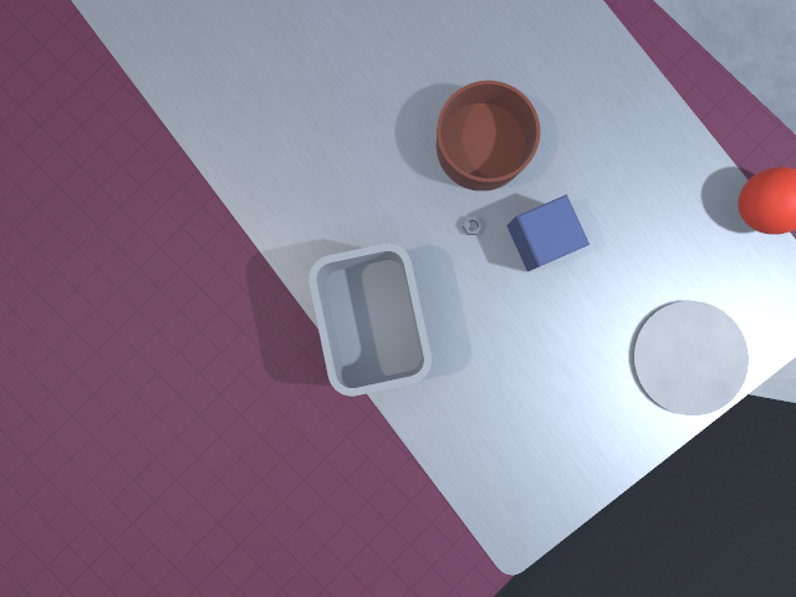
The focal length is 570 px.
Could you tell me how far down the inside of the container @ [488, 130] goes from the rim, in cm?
3.1 centimetres
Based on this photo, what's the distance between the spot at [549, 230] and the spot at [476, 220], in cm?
5.8 centimetres
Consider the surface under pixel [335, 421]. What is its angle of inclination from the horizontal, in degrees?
0°
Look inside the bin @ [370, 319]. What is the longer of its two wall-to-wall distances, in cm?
8.6 centimetres
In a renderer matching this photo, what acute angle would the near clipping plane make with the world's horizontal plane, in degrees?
3°
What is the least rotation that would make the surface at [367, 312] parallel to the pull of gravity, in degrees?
90°
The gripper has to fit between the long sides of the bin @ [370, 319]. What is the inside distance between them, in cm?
6.0 centimetres
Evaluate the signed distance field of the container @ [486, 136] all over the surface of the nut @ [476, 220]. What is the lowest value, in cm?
2.1 centimetres
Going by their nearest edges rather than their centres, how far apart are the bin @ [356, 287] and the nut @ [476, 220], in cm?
5.1 centimetres
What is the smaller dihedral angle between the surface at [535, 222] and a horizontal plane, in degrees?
0°
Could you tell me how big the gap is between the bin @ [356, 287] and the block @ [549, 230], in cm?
8.2 centimetres
